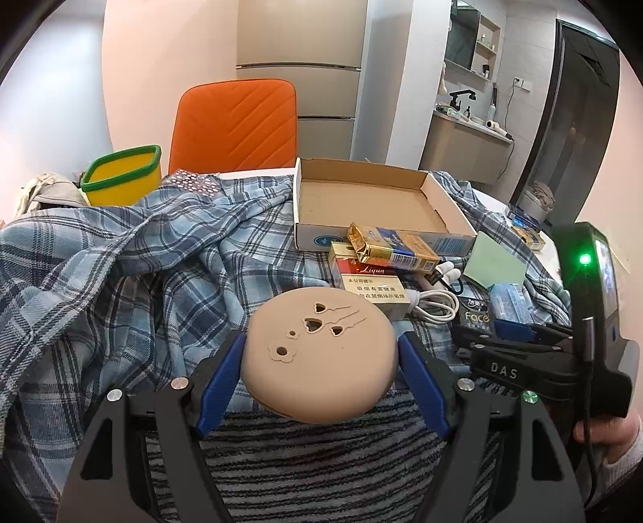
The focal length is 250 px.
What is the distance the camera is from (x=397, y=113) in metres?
1.044

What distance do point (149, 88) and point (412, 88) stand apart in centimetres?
149.6

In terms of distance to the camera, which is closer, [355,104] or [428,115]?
[355,104]

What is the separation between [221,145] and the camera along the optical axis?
1.874 ft

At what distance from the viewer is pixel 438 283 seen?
23.8 cm

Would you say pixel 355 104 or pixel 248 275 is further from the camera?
pixel 355 104

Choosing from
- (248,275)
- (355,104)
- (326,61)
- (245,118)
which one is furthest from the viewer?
(355,104)

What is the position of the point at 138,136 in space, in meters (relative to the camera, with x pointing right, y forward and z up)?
(-1.168, 1.097, 0.845)

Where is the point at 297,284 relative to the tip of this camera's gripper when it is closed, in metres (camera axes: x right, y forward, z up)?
(-0.021, 0.097, 0.020)

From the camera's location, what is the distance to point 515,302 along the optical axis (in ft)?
0.707

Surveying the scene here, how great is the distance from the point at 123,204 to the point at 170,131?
4.430 ft

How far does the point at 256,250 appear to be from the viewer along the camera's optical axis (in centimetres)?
28.5

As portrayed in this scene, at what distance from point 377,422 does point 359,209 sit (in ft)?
0.961

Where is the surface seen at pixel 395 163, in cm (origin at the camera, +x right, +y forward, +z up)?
(42.7, 126.8, 59.5)

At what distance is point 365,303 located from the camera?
129 millimetres

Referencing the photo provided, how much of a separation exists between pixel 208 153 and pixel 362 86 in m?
1.253

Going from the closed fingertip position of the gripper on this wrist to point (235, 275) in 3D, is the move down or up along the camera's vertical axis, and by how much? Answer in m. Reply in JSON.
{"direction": "up", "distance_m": 0.028}

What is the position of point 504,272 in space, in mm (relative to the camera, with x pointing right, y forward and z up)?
(243, 261, -6)

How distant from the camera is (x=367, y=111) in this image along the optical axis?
51.79 inches

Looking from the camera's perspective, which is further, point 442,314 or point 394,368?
point 442,314

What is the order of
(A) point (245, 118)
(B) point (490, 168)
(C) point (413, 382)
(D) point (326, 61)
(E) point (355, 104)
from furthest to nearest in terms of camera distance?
(B) point (490, 168), (E) point (355, 104), (D) point (326, 61), (A) point (245, 118), (C) point (413, 382)

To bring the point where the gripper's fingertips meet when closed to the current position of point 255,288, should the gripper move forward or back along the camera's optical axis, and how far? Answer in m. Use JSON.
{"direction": "forward", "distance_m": 0.103}

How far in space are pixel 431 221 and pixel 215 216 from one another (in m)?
0.321

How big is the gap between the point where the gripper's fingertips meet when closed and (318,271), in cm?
13.7

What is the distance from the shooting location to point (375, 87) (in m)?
1.150

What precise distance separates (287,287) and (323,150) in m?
0.997

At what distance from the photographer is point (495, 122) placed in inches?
55.16
